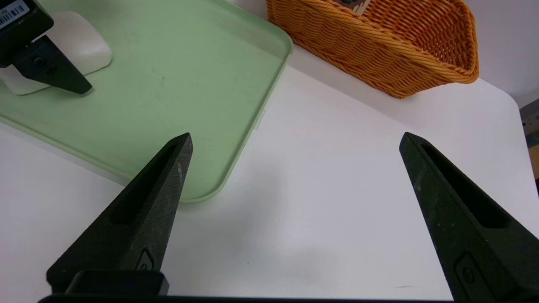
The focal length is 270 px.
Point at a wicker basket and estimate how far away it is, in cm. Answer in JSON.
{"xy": [405, 46], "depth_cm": 29.6}
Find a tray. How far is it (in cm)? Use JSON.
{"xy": [201, 55], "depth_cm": 31.7}
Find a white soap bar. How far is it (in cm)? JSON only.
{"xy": [73, 35], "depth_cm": 24.8}
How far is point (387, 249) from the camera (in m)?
0.271
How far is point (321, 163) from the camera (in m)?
0.297
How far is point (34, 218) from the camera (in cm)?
20.0
